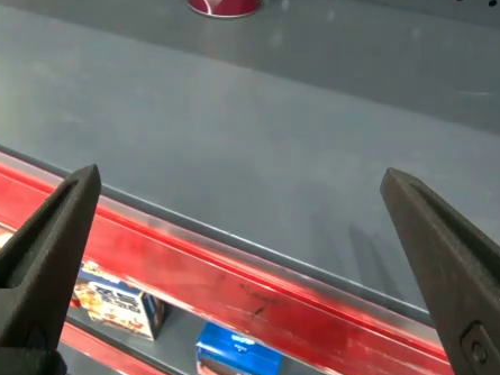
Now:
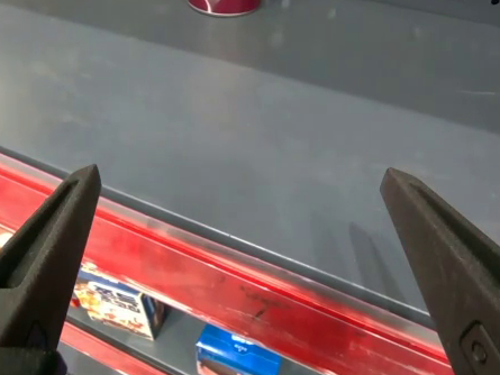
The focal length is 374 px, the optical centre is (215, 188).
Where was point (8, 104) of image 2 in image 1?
[10, 105]
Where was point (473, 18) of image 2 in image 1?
[471, 19]
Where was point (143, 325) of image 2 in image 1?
[143, 325]
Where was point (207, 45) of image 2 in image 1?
[207, 46]
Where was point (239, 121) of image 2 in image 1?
[239, 122]
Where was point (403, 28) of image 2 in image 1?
[402, 29]
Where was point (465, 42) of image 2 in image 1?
[463, 43]
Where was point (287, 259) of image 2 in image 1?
[286, 258]
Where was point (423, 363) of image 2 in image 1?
[421, 359]
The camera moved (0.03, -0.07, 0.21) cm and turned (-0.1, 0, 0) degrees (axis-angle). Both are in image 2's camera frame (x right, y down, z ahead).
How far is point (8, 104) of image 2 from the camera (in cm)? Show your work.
In image 1: (10, 105)
Lens distortion: small
Corrected for the turn = (10, 105) rotated by (0.1, 0, 0) degrees = (10, 104)
Shift in x = 10 − 8 = 2 px, too small to triangulate
Depth by eye ≈ 21.5 cm
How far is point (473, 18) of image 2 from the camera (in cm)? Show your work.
In image 1: (471, 19)
Lens distortion: small
Corrected for the turn = (471, 19) rotated by (0.1, 0, 0) degrees = (471, 18)
Shift in x = 471 − 473 = -2 px, too small to triangulate
Depth by eye ≈ 31.4 cm
